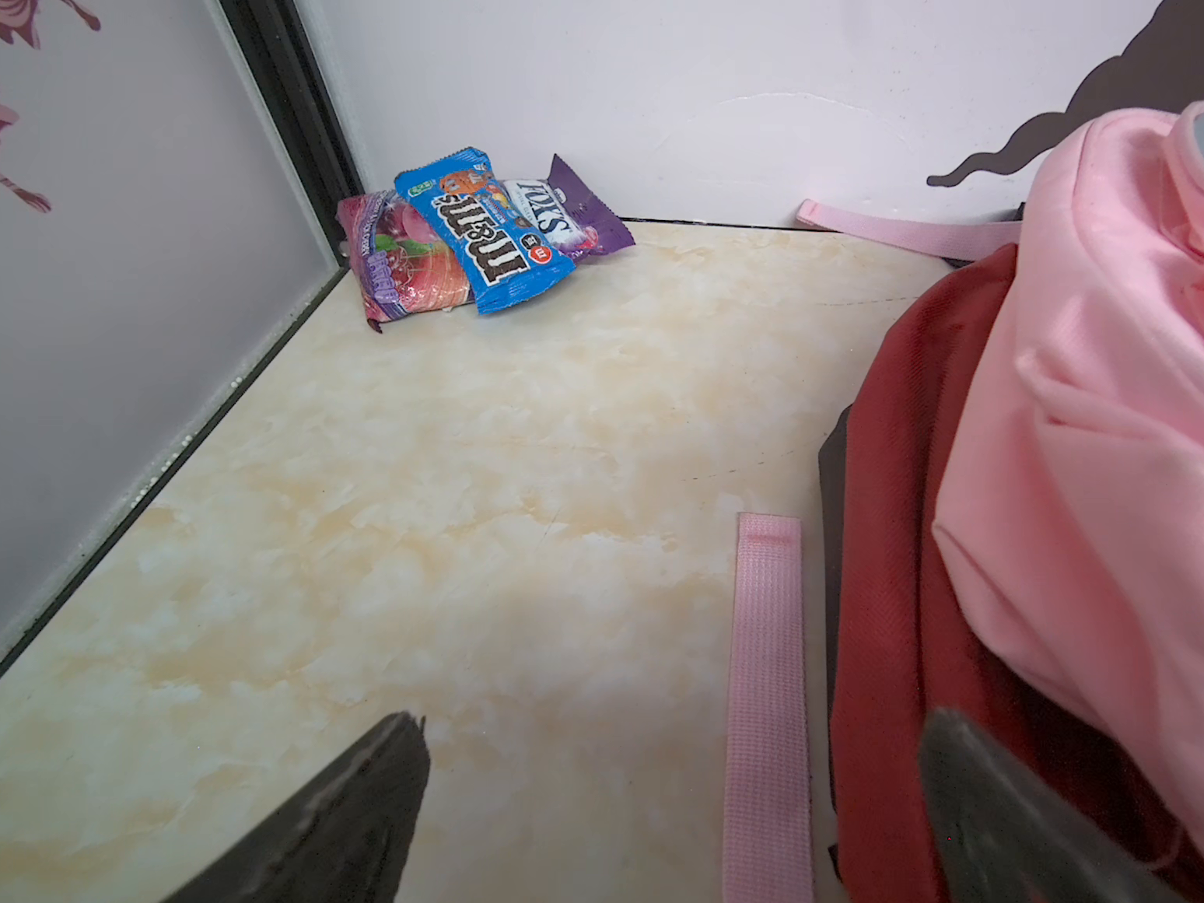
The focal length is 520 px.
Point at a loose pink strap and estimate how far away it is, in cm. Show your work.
Pixel: (765, 712)
Edge pixels: (726, 725), (805, 722)
Apparent span = sqrt((805 - 726)^2 + (725 - 722)^2) = 79 px
True span ≈ 2.6 cm
Distance from the camera = focal length * true span / apparent span = 520 * 2.6 / 79 = 17.1 cm
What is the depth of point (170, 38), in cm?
29.6
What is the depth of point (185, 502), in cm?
22.7
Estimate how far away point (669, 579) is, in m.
0.20
